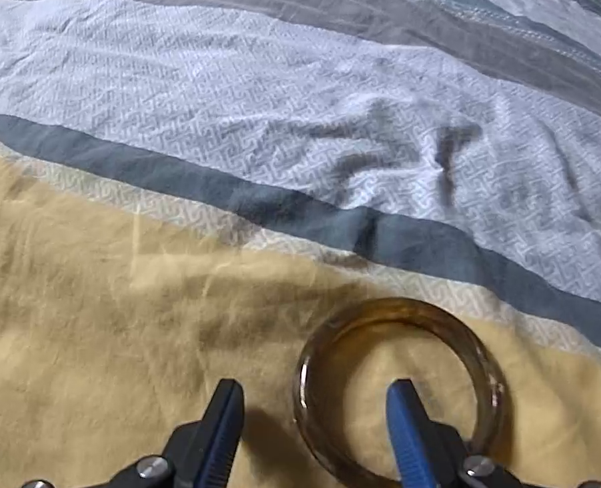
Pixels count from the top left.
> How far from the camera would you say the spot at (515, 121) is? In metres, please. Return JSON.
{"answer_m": 0.231}
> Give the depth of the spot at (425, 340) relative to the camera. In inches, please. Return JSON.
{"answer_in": 5.7}
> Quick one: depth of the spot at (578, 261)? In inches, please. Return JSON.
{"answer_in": 6.8}
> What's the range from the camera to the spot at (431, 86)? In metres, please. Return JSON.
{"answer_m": 0.245}
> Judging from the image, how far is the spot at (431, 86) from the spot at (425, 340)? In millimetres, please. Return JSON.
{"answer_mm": 176}
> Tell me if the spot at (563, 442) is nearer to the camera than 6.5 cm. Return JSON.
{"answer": false}
